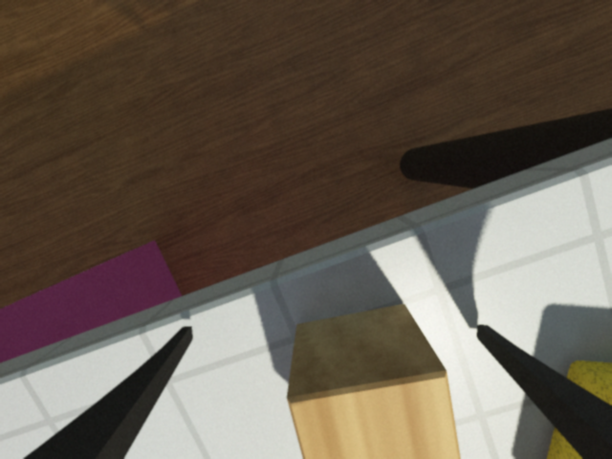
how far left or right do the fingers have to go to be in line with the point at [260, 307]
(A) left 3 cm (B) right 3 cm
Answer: (A) left 3 cm
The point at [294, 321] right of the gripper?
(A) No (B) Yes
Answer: (A) No
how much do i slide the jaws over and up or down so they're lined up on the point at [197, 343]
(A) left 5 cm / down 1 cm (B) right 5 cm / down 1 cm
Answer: (A) left 5 cm / down 1 cm
